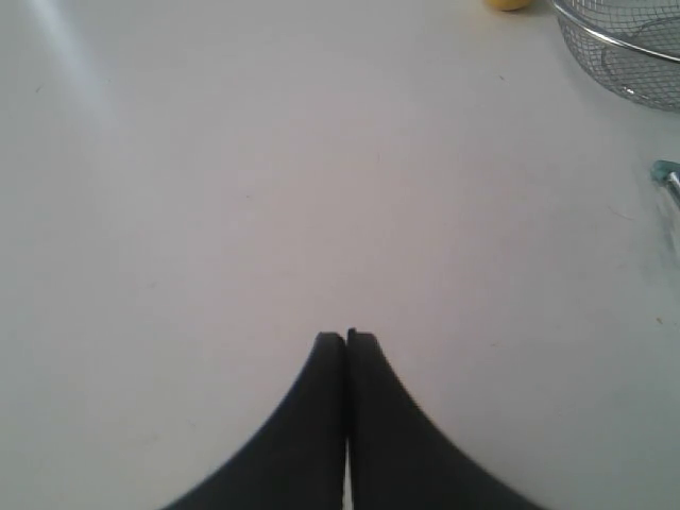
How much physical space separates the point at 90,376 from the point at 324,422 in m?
0.201

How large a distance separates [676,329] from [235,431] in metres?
0.198

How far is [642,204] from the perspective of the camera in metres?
0.289

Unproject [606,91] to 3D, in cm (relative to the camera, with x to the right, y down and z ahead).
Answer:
(18.2, -9.5, 35.9)

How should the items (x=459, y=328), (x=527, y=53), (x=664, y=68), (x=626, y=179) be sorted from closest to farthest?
(x=459, y=328) < (x=626, y=179) < (x=664, y=68) < (x=527, y=53)

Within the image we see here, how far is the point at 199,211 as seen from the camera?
1.026 ft

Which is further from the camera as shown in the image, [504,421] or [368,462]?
[504,421]

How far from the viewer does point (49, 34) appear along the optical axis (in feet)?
1.604

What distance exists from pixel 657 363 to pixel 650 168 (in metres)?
0.132

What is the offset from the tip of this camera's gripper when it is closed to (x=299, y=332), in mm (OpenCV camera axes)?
(-20, 16, 130)

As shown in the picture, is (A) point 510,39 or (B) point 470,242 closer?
(B) point 470,242

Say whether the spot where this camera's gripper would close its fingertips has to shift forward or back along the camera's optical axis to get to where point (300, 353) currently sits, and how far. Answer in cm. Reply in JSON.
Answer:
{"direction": "forward", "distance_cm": 12.2}

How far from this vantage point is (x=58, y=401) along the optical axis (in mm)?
235

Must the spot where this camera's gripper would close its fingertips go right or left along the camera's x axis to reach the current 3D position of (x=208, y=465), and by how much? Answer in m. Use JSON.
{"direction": "left", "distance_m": 0.053}

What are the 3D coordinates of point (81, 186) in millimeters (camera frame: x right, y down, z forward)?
(-164, -29, 337)

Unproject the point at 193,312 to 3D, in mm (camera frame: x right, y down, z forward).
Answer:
(-72, 41, 262)

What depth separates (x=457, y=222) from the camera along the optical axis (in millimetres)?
290

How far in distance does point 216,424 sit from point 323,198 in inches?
5.59

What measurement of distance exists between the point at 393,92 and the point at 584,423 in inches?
9.96

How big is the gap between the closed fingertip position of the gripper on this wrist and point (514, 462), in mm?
120

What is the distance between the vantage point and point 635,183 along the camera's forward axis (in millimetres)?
300

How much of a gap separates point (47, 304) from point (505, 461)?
9.12 inches

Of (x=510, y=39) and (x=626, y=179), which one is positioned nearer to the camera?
(x=626, y=179)

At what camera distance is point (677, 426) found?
207 mm

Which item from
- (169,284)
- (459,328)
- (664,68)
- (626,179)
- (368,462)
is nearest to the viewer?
(368,462)

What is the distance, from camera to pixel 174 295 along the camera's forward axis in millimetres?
270

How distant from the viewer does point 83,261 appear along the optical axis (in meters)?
0.292
